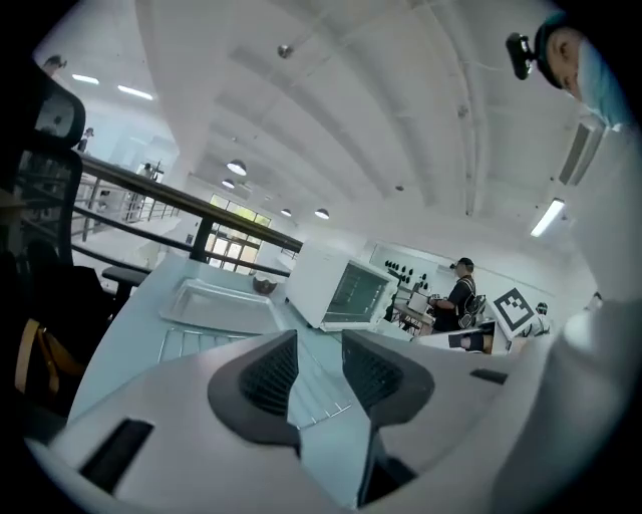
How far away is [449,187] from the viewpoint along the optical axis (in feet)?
8.84

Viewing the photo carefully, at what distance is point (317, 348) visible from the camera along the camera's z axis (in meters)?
0.38

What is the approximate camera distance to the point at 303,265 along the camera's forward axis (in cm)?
58.0

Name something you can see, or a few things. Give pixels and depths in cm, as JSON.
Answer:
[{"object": "oven", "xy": [342, 291], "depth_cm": 82.7}, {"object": "tray", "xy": [217, 301], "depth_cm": 37.7}]

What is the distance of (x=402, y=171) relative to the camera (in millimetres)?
3143

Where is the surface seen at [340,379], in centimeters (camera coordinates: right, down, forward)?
(4.7, 27.3, 28.3)

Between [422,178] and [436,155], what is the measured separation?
0.83 metres

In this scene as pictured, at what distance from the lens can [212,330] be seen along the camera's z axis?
0.27m

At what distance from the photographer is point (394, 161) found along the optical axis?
9.734 ft

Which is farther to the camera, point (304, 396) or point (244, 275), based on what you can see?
point (244, 275)

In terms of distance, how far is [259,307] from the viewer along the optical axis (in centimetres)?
46.0

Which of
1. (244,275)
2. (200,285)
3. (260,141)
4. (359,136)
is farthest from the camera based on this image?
(260,141)

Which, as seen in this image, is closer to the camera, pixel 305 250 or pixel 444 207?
pixel 305 250

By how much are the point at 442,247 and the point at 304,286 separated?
432.7 centimetres

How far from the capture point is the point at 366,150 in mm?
3038

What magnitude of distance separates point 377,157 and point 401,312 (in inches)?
133.86

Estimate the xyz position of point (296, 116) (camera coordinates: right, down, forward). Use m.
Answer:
(-0.506, -3.113, 2.624)

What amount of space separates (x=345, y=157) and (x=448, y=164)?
8.021 ft
